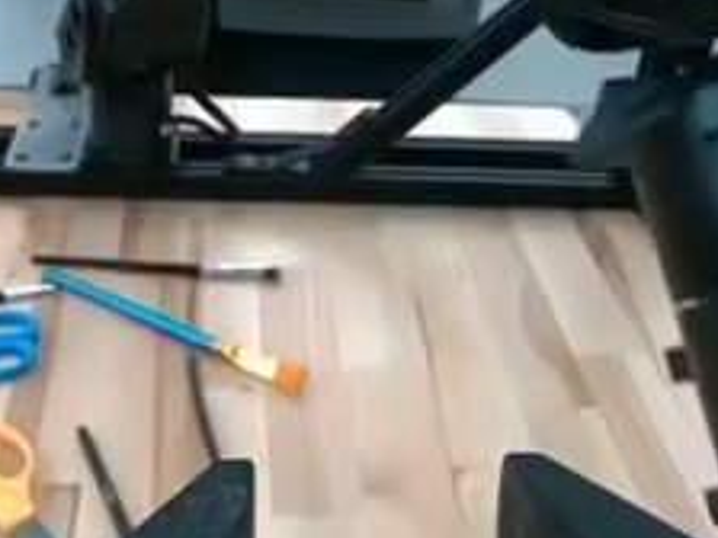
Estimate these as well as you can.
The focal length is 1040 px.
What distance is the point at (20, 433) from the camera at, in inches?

19.5 inches.

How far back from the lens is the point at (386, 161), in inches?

29.6 inches.

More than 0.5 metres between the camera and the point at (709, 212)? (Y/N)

N.

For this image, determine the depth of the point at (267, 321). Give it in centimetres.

59.8 centimetres.

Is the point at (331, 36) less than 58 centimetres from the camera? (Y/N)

N.

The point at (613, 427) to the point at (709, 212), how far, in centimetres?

30.5 centimetres.

